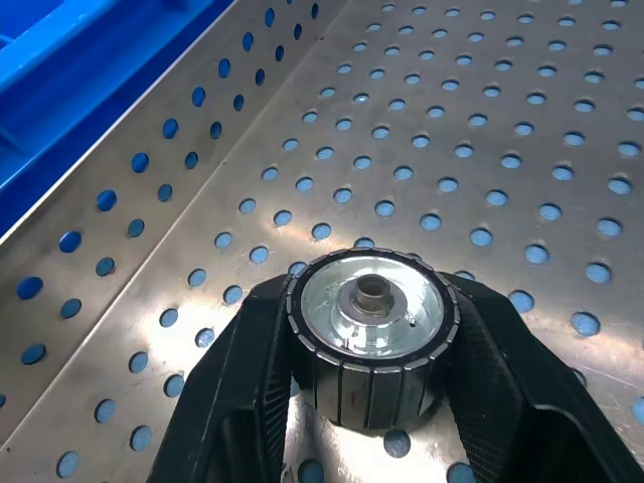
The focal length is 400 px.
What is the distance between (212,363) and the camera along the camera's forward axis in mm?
66

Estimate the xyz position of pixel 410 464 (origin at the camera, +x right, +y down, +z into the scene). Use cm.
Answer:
(2.1, 5.1, 9.1)

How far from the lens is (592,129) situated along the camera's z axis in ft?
0.446

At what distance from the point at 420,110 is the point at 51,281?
0.137 meters

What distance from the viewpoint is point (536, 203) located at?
0.407ft

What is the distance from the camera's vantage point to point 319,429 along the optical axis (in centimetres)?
9.7

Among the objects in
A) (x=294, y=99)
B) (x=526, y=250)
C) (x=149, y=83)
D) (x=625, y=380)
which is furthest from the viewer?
(x=294, y=99)

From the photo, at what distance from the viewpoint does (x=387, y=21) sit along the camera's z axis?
188 mm

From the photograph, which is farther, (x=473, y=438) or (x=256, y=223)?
(x=256, y=223)

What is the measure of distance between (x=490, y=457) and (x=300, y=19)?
173 millimetres

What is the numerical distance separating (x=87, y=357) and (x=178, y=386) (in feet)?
0.109

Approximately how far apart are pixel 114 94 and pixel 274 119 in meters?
0.060

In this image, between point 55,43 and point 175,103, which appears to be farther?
point 175,103

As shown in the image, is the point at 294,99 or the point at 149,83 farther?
the point at 294,99

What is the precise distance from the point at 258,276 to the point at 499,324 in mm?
75

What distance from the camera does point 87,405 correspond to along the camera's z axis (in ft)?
0.366

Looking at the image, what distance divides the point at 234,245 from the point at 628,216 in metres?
0.122

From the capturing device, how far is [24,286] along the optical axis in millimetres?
103

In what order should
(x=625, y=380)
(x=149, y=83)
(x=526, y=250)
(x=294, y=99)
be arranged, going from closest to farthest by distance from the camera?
1. (x=625, y=380)
2. (x=526, y=250)
3. (x=149, y=83)
4. (x=294, y=99)

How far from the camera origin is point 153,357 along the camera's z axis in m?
0.116

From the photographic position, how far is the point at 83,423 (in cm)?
10.9

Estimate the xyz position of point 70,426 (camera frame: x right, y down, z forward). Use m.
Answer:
(-0.069, 0.052, 0.109)

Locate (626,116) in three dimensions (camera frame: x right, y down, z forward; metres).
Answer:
(0.108, -0.044, 0.137)
